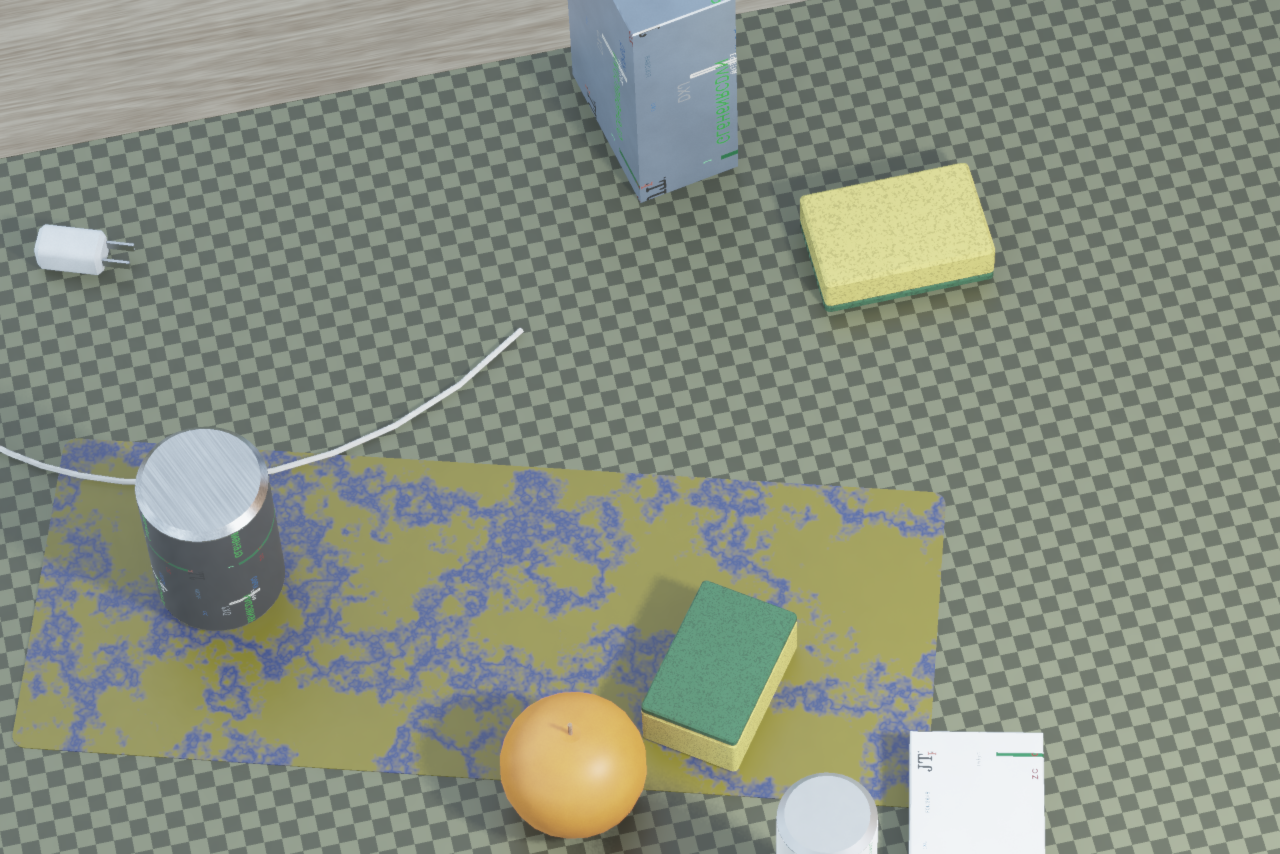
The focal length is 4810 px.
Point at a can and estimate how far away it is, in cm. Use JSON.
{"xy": [210, 528], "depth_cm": 264.2}
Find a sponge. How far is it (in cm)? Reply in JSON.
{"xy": [719, 675], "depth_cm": 266.8}
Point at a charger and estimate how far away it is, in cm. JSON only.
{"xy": [77, 250], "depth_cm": 284.7}
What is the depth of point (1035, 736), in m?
2.653
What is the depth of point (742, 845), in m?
2.656
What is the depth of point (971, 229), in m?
2.828
